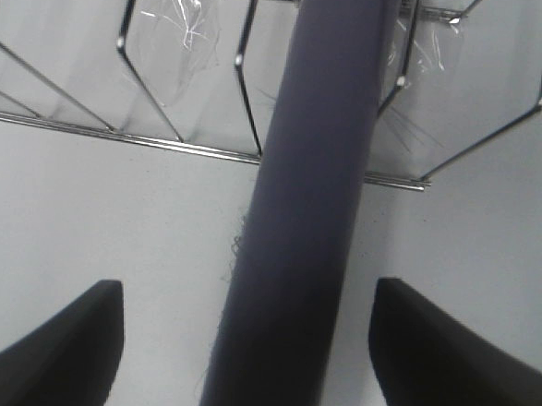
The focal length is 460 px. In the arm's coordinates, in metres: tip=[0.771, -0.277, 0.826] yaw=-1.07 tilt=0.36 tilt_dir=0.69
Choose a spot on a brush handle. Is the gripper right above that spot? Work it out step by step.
Brush handle: at (311, 218)
Spot straight below the gripper: (247, 311)
Error right in the picture ≈ 0.016 m
Error up in the picture ≈ 0.024 m
Picture right, in the arm's axes = (cos(yaw), sin(yaw)) = (cos(-1.07), sin(-1.07)) = (0.480, -0.877)
Picture up, in the arm's axes = (-sin(yaw), cos(yaw)) = (0.877, 0.480)
Move = error right × picture right + error up × picture up = 0.016 × (0.480, -0.877) + 0.024 × (0.877, 0.480) = (0.029, -0.003) m
New position = tip + move = (0.771, -0.277) + (0.029, -0.003) = (0.800, -0.280) m
Distance to move = √(0.029² + (-0.003)²) = 0.029 m
Lined up (within 0.02 m)? 0.029 ≥ 0.02, so no
